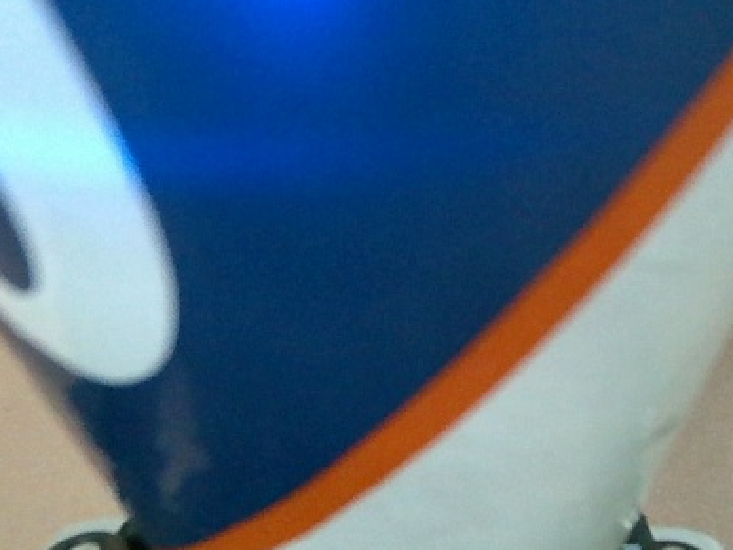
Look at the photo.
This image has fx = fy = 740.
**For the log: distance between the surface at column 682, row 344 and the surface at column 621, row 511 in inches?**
5.8 in.

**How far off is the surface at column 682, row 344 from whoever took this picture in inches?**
8.2 in.

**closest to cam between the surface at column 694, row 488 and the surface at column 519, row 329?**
The surface at column 519, row 329.

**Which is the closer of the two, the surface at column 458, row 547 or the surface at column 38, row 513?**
The surface at column 458, row 547.

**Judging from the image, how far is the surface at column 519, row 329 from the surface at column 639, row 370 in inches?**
0.5 in.

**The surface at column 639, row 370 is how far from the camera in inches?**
2.5 in.

